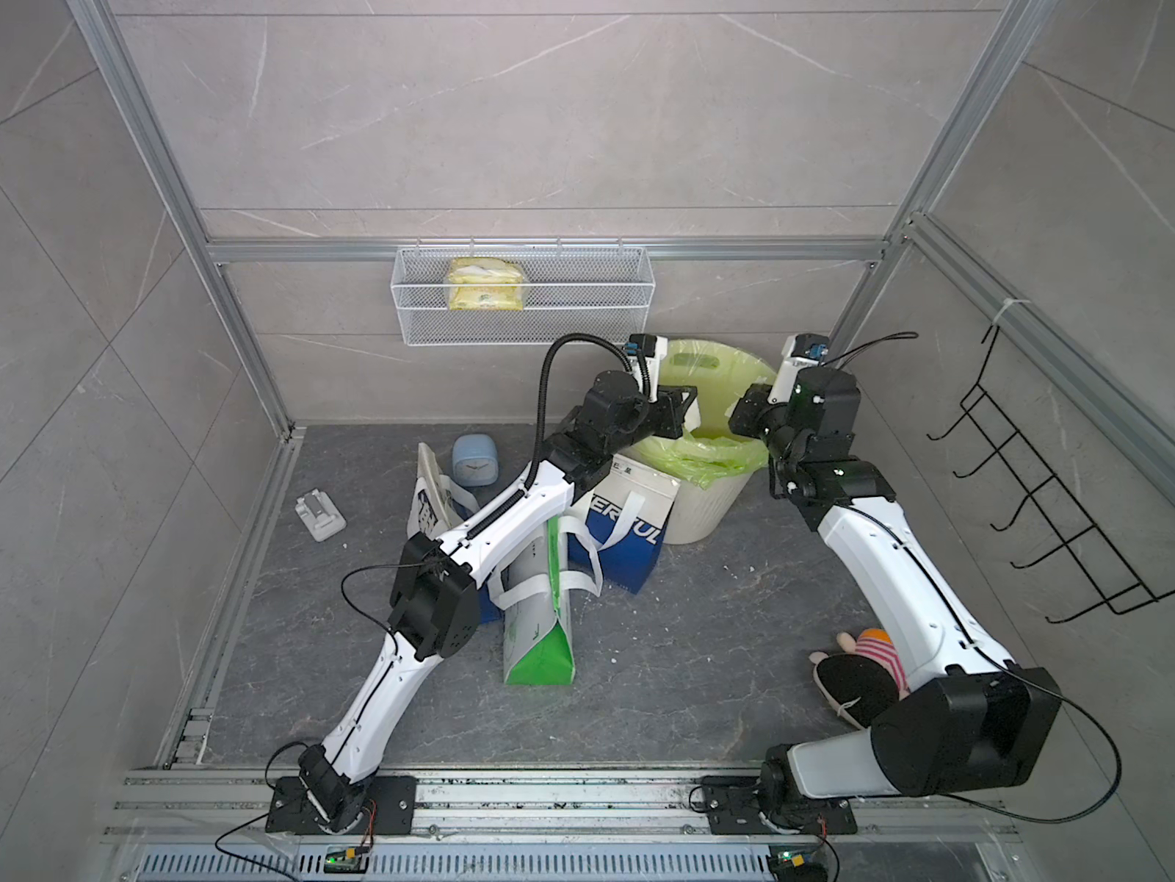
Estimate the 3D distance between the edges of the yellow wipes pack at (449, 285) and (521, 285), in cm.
12.1
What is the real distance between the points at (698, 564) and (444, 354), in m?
0.654
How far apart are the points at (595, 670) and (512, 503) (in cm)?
41.2
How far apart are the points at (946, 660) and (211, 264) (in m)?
1.133
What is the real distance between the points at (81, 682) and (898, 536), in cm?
97.2
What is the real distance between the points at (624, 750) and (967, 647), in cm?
50.4
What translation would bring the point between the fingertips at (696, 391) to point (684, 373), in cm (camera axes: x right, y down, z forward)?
3.5, -5.5, 16.2
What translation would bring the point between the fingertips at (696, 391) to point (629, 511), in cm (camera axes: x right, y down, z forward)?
-9.6, 18.3, 2.3
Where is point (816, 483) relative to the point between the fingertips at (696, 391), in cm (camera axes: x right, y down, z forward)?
3.9, 13.3, -25.0
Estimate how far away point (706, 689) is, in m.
0.860
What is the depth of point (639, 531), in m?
0.850
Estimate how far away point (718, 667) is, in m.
0.880
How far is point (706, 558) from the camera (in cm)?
101.2
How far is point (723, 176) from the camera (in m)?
0.858
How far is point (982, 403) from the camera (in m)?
0.769
